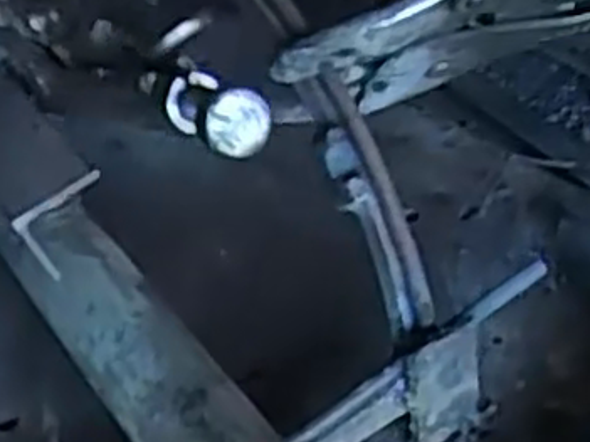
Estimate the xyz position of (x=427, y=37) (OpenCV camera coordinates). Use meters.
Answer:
(0.039, -0.054, 0.337)

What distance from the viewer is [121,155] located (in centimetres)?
50.4

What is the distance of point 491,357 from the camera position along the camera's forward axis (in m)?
0.373

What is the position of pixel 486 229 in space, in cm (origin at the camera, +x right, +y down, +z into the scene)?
(7.1, 0.3, 42.6)

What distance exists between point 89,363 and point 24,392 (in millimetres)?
65

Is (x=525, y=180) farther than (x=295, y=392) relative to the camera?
Yes

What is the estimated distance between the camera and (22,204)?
1.001 feet

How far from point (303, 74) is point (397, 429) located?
0.359 feet

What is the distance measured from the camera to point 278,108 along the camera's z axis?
0.337 metres

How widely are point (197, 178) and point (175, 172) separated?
13mm

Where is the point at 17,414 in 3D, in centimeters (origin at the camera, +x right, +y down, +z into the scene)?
(-9.1, 6.3, 37.9)

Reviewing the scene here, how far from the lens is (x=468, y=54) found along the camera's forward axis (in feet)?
1.163

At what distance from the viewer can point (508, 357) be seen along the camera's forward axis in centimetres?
37.1

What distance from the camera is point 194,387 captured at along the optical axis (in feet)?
1.022

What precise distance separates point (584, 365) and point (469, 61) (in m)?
0.103

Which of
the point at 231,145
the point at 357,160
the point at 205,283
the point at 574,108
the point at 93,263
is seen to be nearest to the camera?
the point at 231,145

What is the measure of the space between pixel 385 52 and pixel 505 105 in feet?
0.673

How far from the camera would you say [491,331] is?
14.85 inches

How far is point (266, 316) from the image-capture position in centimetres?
40.2

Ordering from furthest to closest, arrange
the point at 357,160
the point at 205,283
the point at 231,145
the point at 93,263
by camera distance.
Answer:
the point at 205,283, the point at 93,263, the point at 357,160, the point at 231,145

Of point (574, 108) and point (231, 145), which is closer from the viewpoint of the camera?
point (231, 145)

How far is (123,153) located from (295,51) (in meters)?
0.203

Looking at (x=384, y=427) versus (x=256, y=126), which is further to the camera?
(x=384, y=427)
